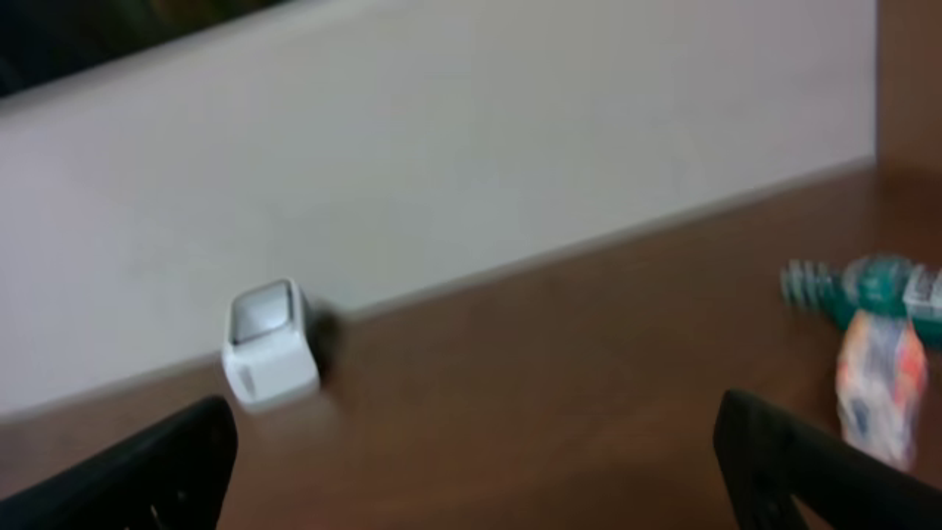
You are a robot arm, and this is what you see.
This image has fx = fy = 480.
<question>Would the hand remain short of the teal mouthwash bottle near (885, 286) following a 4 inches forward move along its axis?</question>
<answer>Yes.</answer>
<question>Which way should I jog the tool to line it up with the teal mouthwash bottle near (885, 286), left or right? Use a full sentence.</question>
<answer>The teal mouthwash bottle near (885, 286) is positioned to the gripper's right.</answer>
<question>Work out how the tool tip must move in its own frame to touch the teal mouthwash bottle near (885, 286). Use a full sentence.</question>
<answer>Using the gripper's own axes, the move from the fingertips to the teal mouthwash bottle near (885, 286) is 11.8 inches right, 3.4 inches down and 9.2 inches forward.</answer>
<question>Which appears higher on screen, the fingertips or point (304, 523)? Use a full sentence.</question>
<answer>The fingertips are higher in the picture.</answer>
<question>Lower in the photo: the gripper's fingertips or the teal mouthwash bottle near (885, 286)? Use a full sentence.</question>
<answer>The gripper's fingertips are lower in the photo.</answer>
